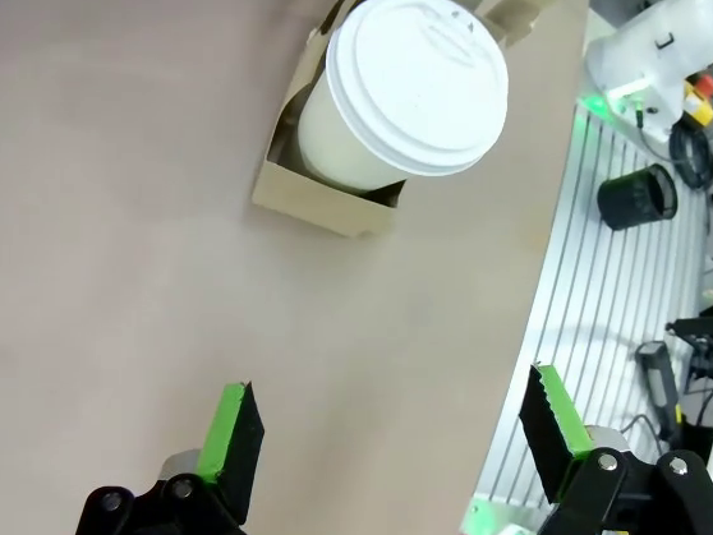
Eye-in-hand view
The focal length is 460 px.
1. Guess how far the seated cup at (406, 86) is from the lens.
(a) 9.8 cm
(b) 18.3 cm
b
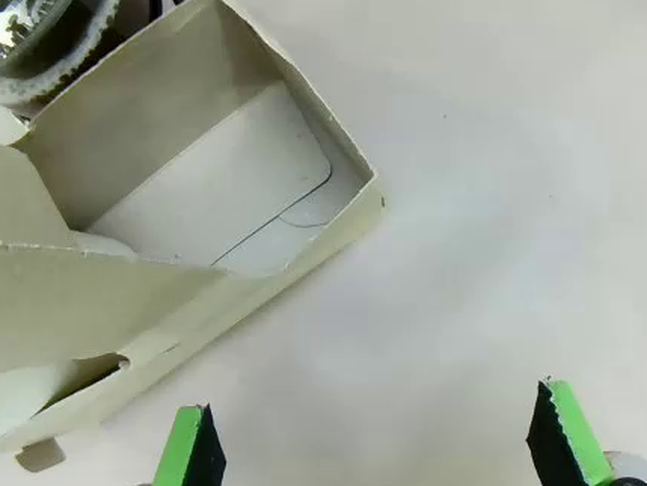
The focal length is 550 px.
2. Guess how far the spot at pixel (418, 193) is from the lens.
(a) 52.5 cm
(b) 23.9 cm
b
